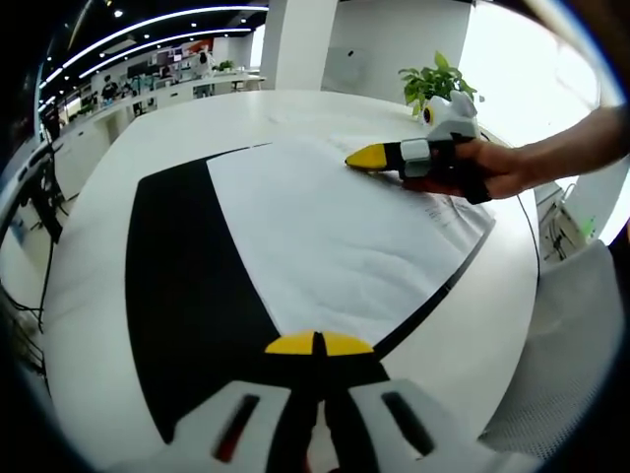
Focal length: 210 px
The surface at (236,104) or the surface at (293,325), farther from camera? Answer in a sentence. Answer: I'd go with the surface at (236,104).
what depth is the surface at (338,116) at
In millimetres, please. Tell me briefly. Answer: About 511 millimeters.
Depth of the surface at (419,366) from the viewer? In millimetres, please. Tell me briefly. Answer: Somewhere near 112 millimeters.
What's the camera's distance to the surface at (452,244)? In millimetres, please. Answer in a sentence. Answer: The depth is 188 millimeters.
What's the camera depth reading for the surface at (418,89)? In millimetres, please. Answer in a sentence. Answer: It's about 630 millimeters away.
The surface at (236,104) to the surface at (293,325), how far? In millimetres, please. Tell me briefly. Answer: Around 679 millimeters.
